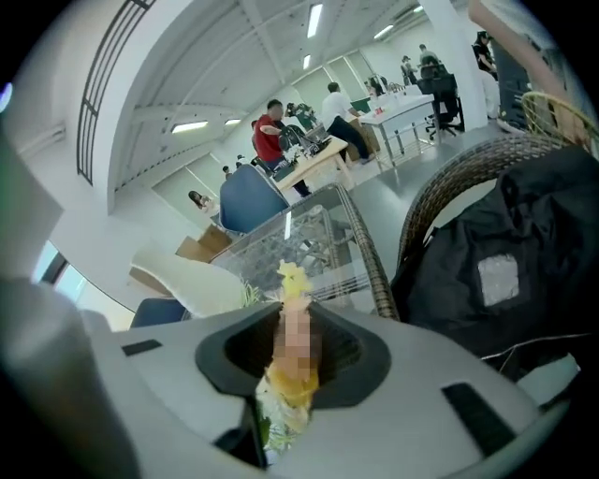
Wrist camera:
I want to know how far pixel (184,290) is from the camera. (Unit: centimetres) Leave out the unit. 18.9
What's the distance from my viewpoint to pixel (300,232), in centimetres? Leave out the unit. 31.2
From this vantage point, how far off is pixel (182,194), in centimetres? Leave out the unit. 320.4
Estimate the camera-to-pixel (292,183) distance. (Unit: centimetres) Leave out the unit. 130.6
